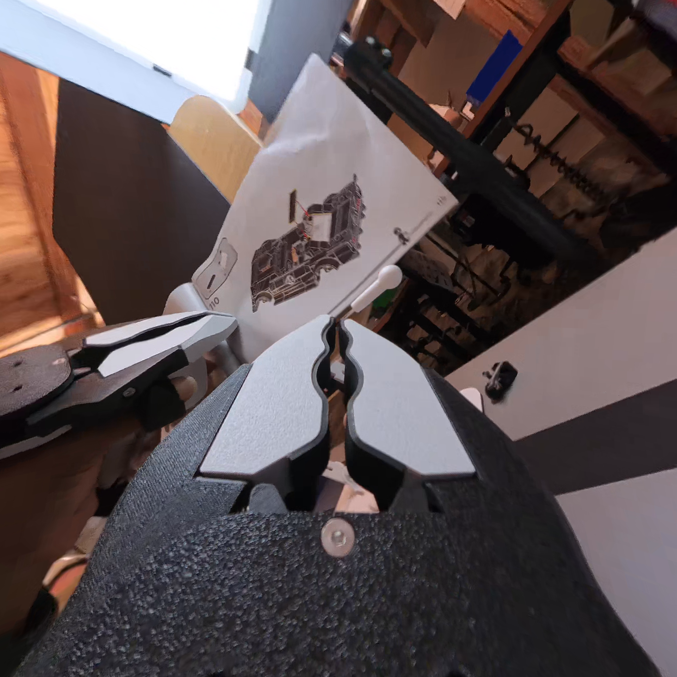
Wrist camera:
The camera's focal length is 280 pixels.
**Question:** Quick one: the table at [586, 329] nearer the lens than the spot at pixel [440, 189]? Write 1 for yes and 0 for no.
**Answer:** 0

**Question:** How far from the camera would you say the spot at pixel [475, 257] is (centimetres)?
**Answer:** That's 386.7 cm.

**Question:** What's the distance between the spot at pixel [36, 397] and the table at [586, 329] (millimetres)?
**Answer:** It's about 354 mm.

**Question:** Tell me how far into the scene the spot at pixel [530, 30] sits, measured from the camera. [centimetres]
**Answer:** It's roughly 154.4 cm from the lens.

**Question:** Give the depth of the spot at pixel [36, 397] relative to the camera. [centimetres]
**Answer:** Somewhere near 13.5 cm.

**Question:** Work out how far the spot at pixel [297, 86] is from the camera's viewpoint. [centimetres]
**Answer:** Its depth is about 16.8 cm.

